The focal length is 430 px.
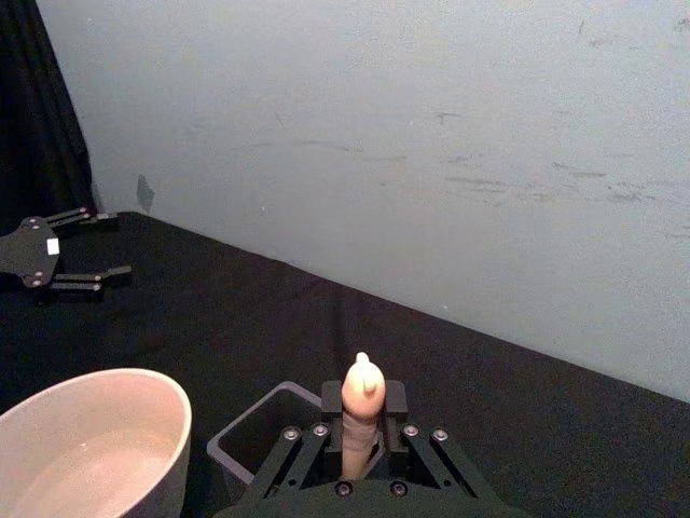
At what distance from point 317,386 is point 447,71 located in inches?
12.11

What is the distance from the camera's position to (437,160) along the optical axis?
1.375 feet

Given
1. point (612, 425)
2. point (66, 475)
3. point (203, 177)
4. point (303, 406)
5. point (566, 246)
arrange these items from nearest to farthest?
point (303, 406), point (66, 475), point (612, 425), point (566, 246), point (203, 177)

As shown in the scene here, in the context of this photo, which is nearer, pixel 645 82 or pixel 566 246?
pixel 645 82

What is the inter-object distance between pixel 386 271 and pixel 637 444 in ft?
0.94

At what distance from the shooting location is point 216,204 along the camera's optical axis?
679 mm

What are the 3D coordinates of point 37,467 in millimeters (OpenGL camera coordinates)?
(-203, -138, -280)

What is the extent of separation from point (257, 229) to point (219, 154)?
123mm

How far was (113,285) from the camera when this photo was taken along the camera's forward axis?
36.2 centimetres

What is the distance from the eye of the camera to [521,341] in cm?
43.5

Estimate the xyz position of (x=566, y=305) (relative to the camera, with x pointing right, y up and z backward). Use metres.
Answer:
(0.208, -0.043, -0.393)

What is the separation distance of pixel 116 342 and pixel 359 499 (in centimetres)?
43.8

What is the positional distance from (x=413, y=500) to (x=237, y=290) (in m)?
0.47

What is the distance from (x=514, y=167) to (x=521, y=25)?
113 millimetres

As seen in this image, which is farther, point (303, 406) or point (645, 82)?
point (645, 82)

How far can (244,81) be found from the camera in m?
0.54

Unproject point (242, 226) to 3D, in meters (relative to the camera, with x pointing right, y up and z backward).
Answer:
(-0.155, 0.052, -0.657)

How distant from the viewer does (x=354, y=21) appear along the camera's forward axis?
1.370 ft

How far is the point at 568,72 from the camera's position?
325mm

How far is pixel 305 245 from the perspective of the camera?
0.58 m

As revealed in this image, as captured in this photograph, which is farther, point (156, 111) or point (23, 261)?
point (156, 111)

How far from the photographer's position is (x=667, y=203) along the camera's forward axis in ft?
1.04

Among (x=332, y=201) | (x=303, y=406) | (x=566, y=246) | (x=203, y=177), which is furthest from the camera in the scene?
(x=203, y=177)
